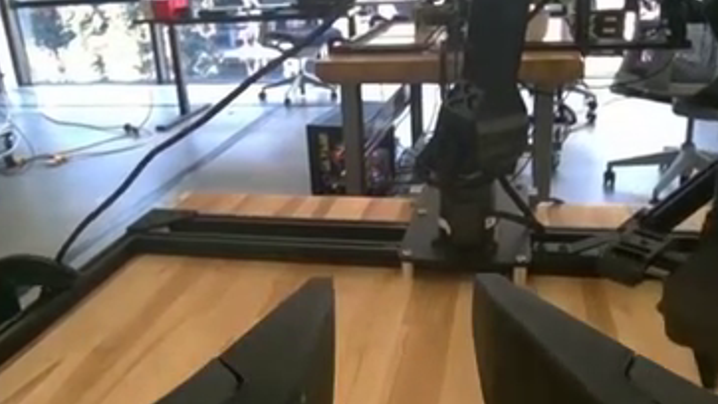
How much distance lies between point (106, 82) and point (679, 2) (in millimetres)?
4406

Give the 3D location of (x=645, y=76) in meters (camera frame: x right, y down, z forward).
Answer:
(1.198, -0.528, 2.672)

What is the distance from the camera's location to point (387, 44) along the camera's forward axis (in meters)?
2.115

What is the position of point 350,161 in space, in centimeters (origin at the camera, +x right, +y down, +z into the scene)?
(-2.8, -12.6, 197.6)

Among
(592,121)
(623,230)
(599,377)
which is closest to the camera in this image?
(599,377)

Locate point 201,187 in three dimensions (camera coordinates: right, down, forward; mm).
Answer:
(-799, -77, 3244)

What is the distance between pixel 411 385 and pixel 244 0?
4.543 metres

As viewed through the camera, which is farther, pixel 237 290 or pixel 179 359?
pixel 237 290

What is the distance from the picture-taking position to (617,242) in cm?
61.2

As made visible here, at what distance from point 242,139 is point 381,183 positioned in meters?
1.841

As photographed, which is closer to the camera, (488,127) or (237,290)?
(488,127)

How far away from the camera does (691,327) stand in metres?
0.390

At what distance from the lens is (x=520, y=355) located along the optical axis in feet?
0.280

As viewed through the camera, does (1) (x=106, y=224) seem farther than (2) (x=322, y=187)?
Yes

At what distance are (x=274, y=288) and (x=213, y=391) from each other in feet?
1.870

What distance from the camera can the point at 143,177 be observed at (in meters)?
3.455

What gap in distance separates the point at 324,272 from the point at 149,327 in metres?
0.176

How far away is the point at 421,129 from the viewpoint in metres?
2.934

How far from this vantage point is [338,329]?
1.819 feet

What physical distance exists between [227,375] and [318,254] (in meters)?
0.605

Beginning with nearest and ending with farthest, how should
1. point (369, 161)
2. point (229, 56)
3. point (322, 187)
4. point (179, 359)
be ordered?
point (179, 359) < point (369, 161) < point (322, 187) < point (229, 56)

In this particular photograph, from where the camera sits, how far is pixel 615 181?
3.075 m

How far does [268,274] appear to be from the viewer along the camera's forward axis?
656 mm
